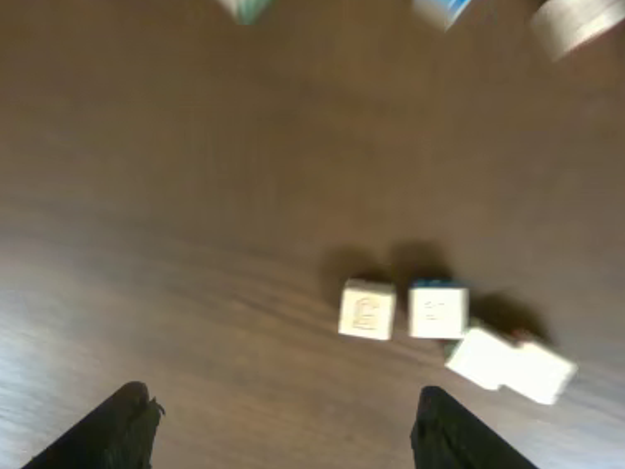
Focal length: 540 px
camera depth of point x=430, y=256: 35.2 centimetres
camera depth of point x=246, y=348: 37.3 centimetres
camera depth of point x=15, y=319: 39.2 centimetres
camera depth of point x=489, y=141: 34.0 centimetres
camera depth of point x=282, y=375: 37.1 centimetres
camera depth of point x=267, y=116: 35.4 centimetres
